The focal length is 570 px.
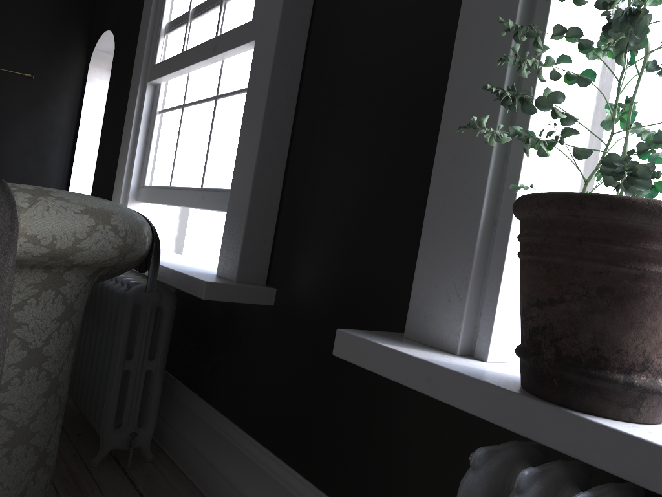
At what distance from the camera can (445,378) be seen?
1117 millimetres

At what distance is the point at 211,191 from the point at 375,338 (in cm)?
155

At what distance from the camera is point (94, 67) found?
5.32 m

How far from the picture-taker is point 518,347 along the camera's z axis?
1042 mm

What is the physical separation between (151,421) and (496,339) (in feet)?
6.04

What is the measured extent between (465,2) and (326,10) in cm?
89

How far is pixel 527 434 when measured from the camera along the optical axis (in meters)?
0.96

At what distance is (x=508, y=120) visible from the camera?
1.31 m

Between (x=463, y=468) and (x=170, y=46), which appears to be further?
(x=170, y=46)

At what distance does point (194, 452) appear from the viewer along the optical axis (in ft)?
8.30

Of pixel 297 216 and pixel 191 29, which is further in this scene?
pixel 191 29

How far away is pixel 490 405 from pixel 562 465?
150mm

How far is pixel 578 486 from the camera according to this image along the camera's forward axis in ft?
3.07

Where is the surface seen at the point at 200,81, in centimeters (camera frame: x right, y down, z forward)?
(-68, -94, 301)

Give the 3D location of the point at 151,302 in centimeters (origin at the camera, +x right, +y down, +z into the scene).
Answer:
(-78, 19, 250)

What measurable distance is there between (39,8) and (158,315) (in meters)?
3.92

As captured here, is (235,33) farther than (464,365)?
Yes

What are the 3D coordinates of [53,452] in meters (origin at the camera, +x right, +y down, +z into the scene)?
(-0.93, 0.64, 1.92)

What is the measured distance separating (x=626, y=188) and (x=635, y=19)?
0.80 feet

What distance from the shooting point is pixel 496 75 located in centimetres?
131

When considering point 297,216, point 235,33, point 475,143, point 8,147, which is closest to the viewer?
point 475,143

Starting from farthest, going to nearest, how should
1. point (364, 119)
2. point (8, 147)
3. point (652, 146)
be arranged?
point (8, 147), point (364, 119), point (652, 146)

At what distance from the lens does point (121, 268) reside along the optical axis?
6.60 ft
